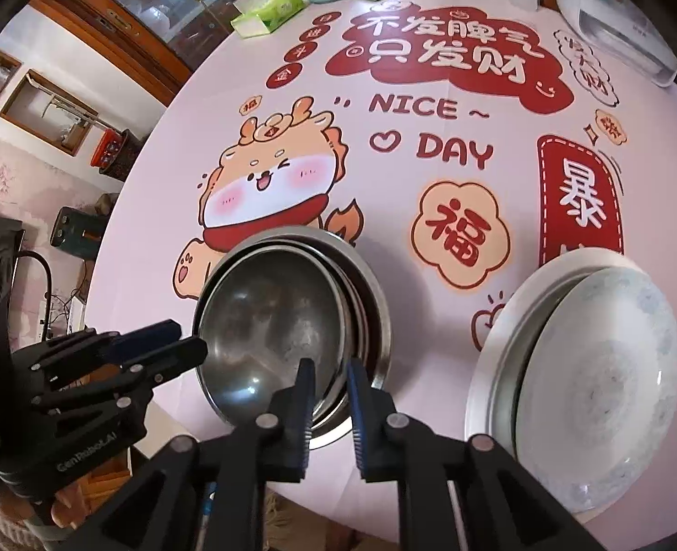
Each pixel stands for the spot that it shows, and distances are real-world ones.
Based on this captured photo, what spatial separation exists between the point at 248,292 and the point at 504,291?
7.16 inches

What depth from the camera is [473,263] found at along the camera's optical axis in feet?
0.643

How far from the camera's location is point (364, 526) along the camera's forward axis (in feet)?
0.538

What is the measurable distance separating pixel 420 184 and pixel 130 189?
48.8 centimetres

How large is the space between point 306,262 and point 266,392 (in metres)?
0.081

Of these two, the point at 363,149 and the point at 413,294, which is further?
the point at 363,149

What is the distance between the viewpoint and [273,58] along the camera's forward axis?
1.171 ft

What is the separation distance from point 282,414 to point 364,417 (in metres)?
0.027

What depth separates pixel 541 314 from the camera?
0.156 m

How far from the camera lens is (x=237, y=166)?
0.983ft

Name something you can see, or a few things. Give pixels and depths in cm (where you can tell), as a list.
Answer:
- pale marbled plate (604, 358)
- white dish (498, 344): 16.1 cm

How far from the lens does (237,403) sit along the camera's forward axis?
0.508ft

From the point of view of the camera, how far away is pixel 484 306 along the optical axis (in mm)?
186

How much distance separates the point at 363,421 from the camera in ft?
0.264

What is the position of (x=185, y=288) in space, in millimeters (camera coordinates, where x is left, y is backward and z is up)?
(170, -279, -12)

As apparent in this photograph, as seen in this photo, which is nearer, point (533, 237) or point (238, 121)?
point (533, 237)

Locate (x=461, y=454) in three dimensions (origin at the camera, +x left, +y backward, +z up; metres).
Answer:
(-0.038, -0.066, -0.053)
